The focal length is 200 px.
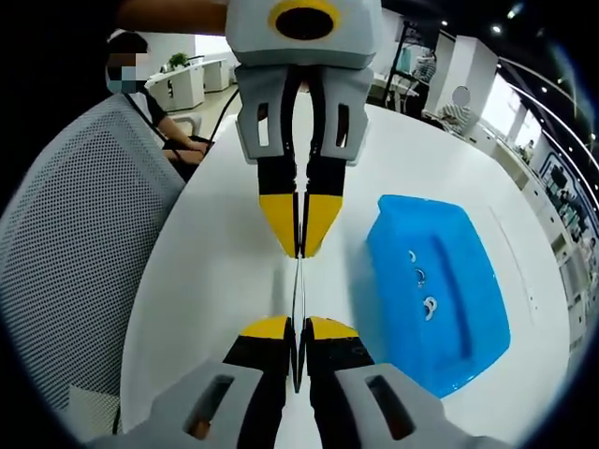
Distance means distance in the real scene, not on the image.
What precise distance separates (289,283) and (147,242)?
0.579 ft

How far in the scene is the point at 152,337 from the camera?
110 mm

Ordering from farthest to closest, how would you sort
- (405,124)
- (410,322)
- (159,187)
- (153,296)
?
1. (405,124)
2. (159,187)
3. (153,296)
4. (410,322)

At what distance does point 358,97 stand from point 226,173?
19.7cm

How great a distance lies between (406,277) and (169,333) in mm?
186

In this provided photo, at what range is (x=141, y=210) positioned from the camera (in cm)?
17.5

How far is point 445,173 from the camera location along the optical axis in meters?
0.329

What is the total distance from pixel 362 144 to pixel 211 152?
10.02 inches

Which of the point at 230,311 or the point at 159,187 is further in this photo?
the point at 159,187

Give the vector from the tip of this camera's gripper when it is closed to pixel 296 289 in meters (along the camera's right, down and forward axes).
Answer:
(-0.008, -0.012, 0.031)

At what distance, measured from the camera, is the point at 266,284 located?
157 mm

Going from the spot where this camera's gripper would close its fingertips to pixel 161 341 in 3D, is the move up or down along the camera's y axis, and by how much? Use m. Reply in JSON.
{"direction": "down", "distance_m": 0.029}

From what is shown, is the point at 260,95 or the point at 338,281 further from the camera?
the point at 338,281

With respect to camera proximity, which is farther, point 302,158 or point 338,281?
point 302,158

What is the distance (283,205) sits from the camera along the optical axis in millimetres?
116

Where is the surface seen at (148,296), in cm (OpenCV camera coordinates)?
(-13.6, 6.1, 13.0)

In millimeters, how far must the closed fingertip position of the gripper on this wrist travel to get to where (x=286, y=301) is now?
29

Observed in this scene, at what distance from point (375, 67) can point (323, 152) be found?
417.3cm

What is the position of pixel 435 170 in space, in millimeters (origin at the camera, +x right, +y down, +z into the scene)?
(276, -119, 325)

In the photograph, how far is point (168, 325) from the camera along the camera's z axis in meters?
0.120

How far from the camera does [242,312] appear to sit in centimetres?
13.9

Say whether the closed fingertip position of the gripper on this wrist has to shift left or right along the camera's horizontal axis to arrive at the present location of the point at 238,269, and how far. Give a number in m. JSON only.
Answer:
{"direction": "left", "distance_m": 0.058}

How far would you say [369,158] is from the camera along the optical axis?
304mm

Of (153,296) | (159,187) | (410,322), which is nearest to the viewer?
(410,322)

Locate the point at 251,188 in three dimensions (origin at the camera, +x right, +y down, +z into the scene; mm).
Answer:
(-59, -48, 227)

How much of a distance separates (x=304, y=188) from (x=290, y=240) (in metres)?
0.122

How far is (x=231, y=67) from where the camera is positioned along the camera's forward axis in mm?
2930
